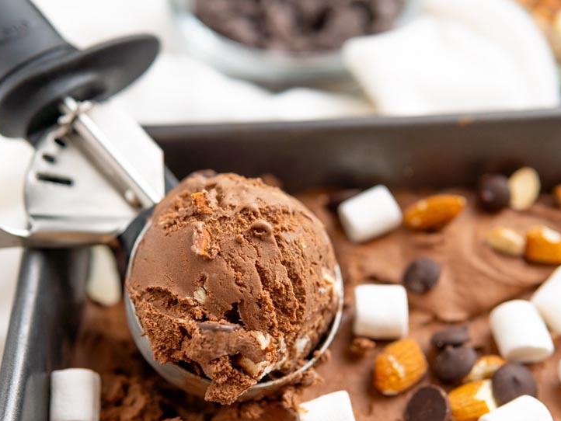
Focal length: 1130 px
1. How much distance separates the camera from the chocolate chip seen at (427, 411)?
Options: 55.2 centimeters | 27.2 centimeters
27.2 centimeters
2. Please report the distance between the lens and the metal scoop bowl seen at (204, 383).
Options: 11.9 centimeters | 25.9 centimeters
25.9 centimeters
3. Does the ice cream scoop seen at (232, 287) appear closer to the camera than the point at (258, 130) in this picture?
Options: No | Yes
Yes
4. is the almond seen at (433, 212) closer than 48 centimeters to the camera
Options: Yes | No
Yes
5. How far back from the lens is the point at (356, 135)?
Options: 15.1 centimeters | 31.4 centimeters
31.4 centimeters
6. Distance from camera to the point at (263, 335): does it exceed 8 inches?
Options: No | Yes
Yes
